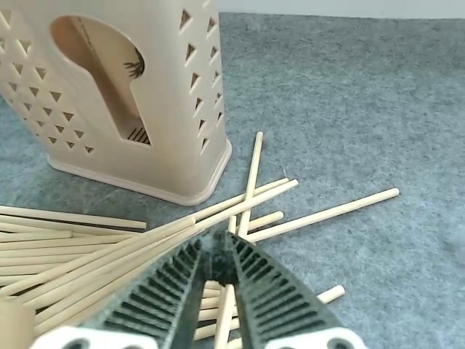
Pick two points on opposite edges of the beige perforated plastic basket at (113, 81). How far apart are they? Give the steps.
Real span ~ 13.9 cm
Edges: (7, 102), (223, 102)
Span in the image = 223 - 7 = 216 px
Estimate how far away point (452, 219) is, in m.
0.221
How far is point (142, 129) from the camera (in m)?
0.203
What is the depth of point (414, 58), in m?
0.341
